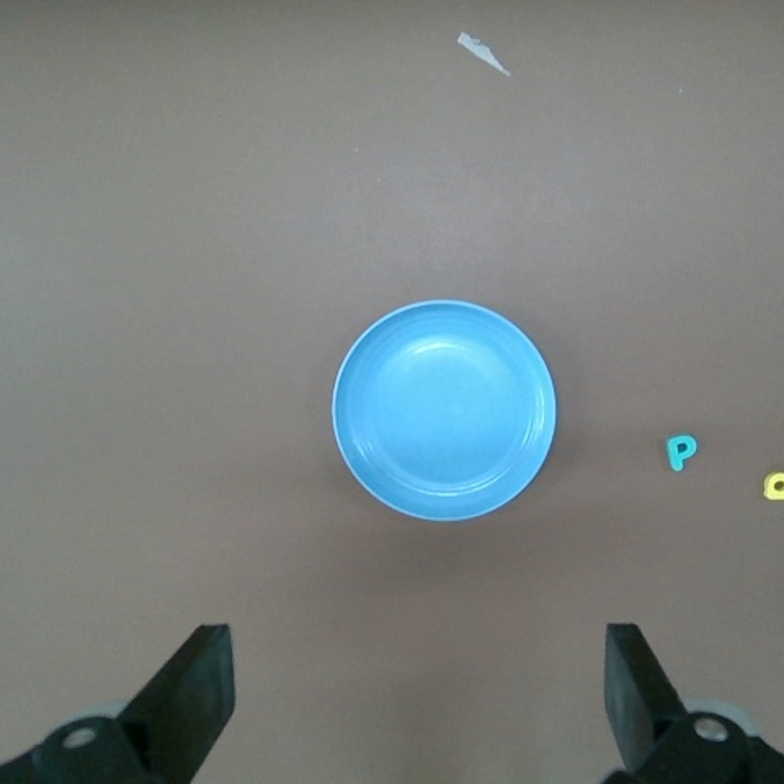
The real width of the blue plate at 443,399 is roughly 19.6 cm.
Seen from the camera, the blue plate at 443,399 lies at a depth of 57.6 cm.
